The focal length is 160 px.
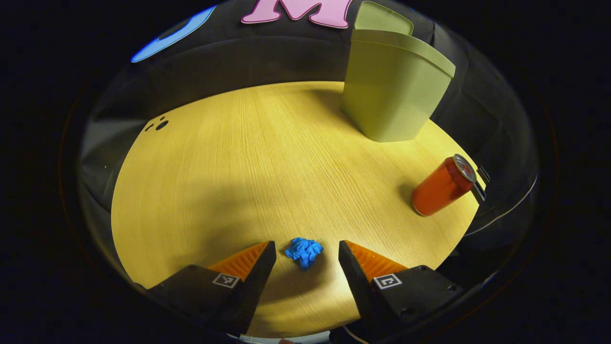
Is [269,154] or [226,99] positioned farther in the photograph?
[226,99]

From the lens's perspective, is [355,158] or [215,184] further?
[355,158]

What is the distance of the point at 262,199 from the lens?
189 mm

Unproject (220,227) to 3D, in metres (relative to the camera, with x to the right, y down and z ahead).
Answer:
(-0.106, 0.073, 0.158)

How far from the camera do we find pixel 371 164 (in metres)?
0.245

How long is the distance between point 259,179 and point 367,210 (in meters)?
0.157

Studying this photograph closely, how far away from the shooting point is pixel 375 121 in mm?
266

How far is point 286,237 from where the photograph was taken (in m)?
0.162

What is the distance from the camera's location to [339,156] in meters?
0.249

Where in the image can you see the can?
(441, 187)

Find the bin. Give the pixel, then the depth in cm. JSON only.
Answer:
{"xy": [394, 86], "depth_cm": 18.7}

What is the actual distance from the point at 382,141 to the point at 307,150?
16.4 cm

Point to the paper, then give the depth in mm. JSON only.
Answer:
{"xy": [304, 252], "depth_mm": 142}

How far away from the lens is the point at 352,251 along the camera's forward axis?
4.51 inches

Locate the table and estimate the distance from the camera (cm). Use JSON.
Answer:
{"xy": [200, 181], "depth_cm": 19.3}

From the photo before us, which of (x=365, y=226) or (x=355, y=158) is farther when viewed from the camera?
(x=355, y=158)

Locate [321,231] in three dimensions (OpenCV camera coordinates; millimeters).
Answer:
(18, 75, 171)

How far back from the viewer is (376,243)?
0.534 feet

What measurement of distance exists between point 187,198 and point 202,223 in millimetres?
54

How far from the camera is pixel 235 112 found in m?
0.317

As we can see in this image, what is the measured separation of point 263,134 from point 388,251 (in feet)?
0.978
